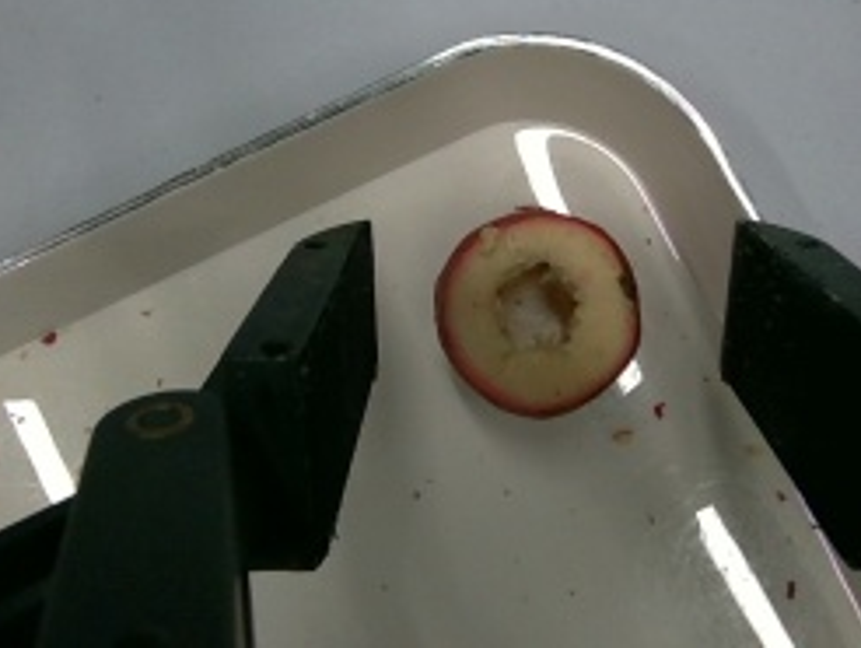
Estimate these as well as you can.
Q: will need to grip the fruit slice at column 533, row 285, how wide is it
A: 2.8 cm
